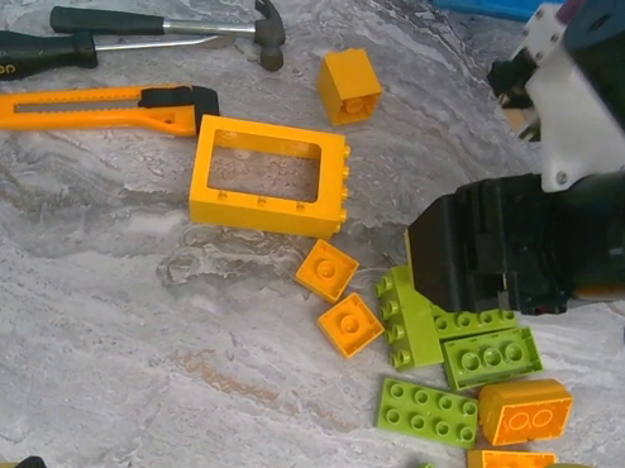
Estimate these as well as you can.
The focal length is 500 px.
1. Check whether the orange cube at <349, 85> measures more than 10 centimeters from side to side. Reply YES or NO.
NO.
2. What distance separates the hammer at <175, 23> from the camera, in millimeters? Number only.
367
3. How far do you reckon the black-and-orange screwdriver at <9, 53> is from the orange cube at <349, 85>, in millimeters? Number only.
232
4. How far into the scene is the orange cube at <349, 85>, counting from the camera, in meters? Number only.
0.347
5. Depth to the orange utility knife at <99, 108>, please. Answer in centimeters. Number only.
34.5
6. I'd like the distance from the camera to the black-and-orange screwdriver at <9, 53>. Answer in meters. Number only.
0.330
